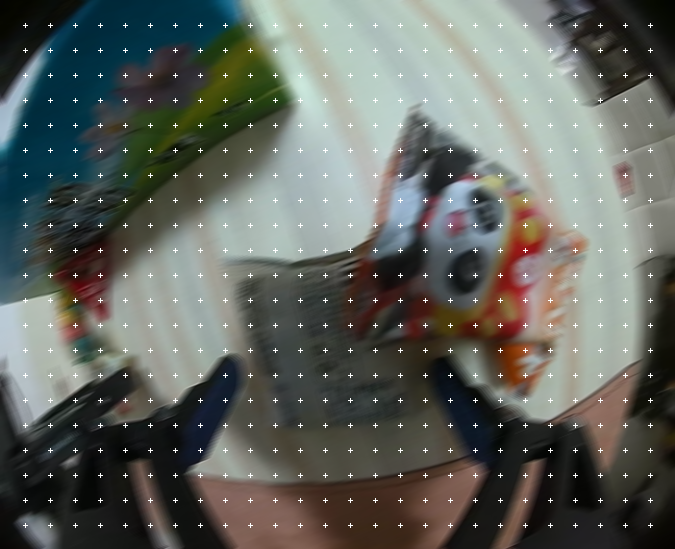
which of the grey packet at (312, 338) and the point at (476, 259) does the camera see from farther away The grey packet at (312, 338)
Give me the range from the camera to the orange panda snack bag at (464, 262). 3.1 inches
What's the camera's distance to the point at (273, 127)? 4.6 inches
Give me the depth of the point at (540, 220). 2.9 inches
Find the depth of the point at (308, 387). 4.7 inches
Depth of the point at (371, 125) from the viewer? 4.3 inches
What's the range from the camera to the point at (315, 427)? 5.0 inches
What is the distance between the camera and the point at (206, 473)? 6.3 inches
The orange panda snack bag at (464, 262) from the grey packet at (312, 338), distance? 2.8 inches
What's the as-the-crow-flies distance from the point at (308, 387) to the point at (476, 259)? 3.7 inches
